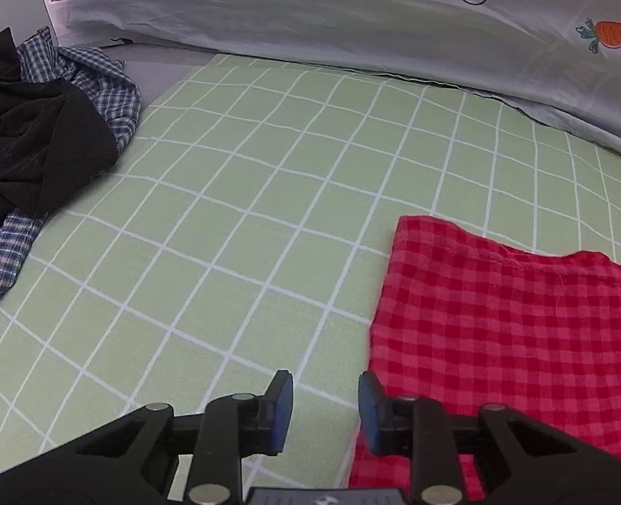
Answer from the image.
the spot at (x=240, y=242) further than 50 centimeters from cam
nope
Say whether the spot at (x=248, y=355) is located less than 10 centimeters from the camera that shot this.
nope
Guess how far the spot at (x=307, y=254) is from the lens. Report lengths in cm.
around 24.1 centimeters
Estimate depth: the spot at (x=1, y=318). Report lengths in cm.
around 21.4 centimeters
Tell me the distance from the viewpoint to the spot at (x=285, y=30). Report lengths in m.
around 0.389 meters
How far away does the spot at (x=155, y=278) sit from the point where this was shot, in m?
around 0.232 meters
